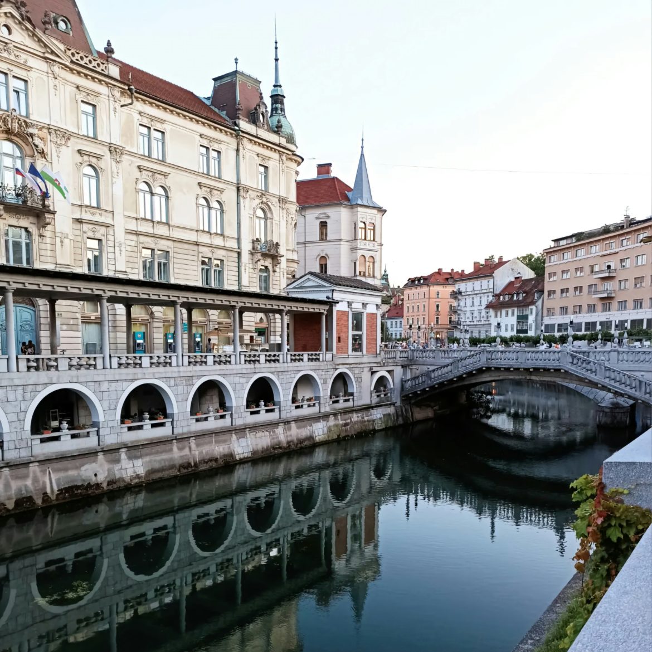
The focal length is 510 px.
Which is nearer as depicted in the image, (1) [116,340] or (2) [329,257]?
(1) [116,340]

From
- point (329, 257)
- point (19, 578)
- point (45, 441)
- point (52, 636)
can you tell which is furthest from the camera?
point (329, 257)

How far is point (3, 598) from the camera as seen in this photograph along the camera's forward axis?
1460cm

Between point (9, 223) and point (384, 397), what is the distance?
1089 inches

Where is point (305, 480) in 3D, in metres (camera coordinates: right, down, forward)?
(-1.08, 7.95, 26.11)

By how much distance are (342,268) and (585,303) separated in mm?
33934

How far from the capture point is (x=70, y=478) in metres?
20.6

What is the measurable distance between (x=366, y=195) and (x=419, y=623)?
45111 mm

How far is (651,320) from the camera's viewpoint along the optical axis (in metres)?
54.7

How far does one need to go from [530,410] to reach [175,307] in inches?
1551

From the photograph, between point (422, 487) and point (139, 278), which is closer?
point (422, 487)

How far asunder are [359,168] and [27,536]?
45.5 metres

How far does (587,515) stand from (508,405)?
51055 mm

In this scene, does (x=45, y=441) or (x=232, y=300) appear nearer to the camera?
(x=45, y=441)

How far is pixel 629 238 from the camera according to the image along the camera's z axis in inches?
2287

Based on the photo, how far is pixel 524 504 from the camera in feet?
78.1

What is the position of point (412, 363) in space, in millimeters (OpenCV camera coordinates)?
(7226, 3137, 42188)

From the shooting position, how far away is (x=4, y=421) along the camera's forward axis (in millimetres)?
19250

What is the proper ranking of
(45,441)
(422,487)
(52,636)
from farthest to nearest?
(422,487) → (45,441) → (52,636)

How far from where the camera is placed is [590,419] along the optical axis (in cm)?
4472

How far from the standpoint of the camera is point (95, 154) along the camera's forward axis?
98.7 feet

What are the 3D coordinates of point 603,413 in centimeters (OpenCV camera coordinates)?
(2159, 678, 3931)

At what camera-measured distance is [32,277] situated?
20609 mm
